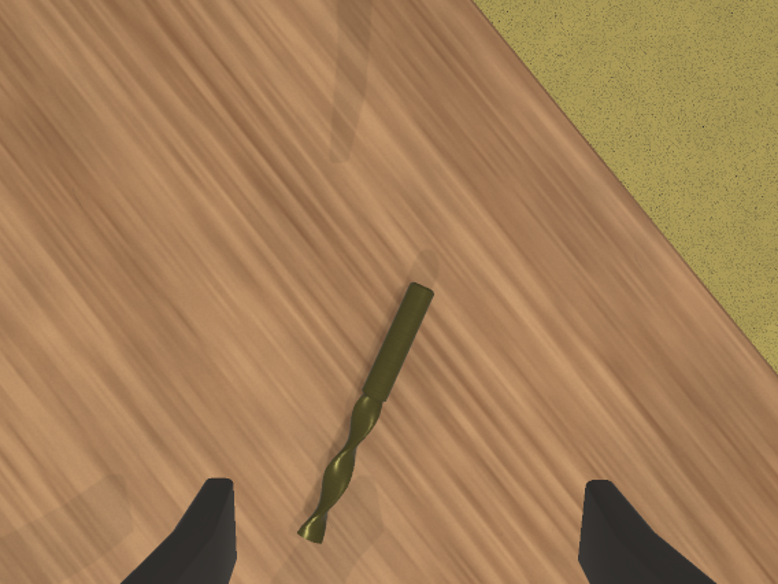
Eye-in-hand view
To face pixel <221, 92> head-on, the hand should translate seventy millimetres left and one hundred ten millimetres up.
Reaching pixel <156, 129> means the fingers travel ninety-five millimetres left, ninety-five millimetres up and one hundred eight millimetres forward.
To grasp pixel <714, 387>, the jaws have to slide right.
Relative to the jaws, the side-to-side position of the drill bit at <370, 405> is ten millimetres left.
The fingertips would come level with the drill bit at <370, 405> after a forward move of seventy-four millimetres.
